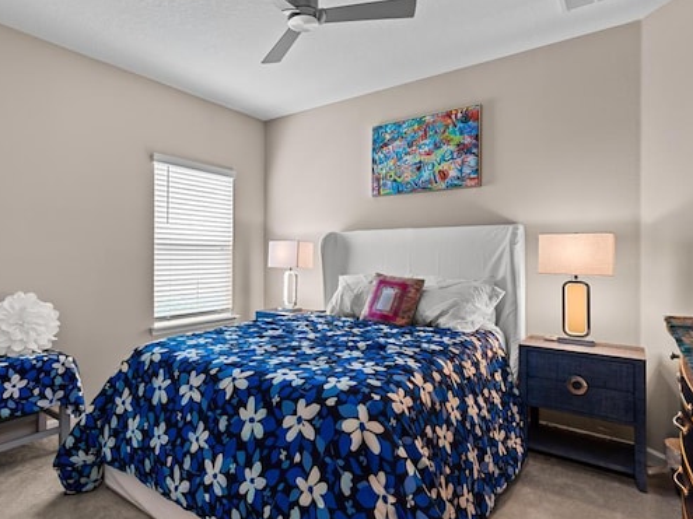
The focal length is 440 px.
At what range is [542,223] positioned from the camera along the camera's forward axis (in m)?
3.22

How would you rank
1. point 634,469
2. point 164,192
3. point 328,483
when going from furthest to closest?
point 164,192
point 634,469
point 328,483

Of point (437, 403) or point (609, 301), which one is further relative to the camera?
point (609, 301)

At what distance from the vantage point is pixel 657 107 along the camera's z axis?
108 inches

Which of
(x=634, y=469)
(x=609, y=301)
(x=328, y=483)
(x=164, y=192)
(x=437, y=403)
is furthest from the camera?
(x=164, y=192)

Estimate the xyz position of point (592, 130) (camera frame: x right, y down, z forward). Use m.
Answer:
(1.60, -0.84, 3.03)

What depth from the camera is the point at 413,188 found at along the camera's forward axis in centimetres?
375

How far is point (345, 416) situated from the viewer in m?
1.45

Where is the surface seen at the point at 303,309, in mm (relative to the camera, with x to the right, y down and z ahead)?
(-429, 492, 4233)

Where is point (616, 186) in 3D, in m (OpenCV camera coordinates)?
(1.71, -0.46, 2.95)

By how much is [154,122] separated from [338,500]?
3370mm

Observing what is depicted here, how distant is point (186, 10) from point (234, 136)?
5.83 ft

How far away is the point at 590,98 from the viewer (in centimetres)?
305

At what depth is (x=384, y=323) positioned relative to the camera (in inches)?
116

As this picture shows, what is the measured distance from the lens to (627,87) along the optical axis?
9.60 ft

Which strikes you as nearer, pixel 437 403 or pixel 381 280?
pixel 437 403

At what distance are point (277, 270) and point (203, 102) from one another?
1.79 meters

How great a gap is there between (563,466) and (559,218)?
1585 millimetres

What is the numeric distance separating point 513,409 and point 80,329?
300cm

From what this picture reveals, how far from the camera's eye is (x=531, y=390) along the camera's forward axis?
2.70m

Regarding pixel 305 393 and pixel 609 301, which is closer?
pixel 305 393

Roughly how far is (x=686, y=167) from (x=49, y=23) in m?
3.87

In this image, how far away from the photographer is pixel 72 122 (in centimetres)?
309
